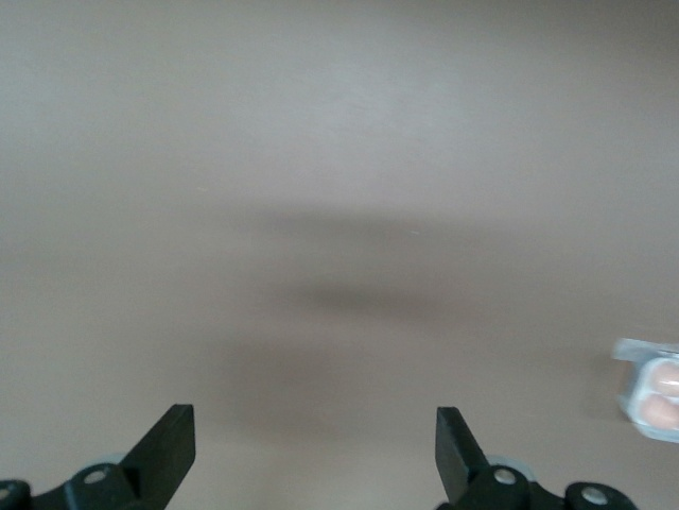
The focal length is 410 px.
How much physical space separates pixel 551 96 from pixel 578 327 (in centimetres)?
29.7

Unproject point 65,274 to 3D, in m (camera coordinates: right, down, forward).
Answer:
(-0.385, 0.021, 0.566)

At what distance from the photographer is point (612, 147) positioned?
19.22 inches

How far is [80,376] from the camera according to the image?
60.1cm

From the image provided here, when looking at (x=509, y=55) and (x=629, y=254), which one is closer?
(x=509, y=55)

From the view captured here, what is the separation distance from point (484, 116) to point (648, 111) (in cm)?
18.9

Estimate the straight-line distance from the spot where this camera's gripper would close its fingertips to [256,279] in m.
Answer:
0.403

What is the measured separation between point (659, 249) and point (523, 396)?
0.257m

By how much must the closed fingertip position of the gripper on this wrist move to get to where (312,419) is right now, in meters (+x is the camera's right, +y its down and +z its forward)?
(-0.034, 0.169, 0.431)

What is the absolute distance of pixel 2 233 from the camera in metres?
0.557

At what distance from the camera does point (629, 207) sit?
1.650 ft

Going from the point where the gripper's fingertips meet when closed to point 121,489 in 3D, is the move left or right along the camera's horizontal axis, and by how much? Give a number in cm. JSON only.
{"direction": "left", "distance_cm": 4.4}

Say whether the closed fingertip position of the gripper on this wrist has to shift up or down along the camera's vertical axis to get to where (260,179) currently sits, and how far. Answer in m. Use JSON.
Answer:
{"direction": "up", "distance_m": 0.164}

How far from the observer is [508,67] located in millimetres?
475

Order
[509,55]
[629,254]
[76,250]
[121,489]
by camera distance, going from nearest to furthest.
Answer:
1. [121,489]
2. [509,55]
3. [629,254]
4. [76,250]

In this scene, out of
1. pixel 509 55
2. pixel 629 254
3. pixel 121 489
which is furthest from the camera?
pixel 629 254

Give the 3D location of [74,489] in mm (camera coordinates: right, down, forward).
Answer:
(-65, 56, 100)

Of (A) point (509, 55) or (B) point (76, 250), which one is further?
(B) point (76, 250)

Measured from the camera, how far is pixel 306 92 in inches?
19.43

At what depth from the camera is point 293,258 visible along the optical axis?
21.35 inches

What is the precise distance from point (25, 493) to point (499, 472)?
0.115 m

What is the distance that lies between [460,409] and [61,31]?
708 mm

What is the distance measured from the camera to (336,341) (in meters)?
0.565

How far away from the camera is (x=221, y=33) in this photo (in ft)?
1.585

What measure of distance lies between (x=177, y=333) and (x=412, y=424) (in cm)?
35.7

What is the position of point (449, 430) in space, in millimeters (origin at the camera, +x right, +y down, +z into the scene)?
(34, 54, 129)

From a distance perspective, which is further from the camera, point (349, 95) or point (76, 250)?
point (76, 250)
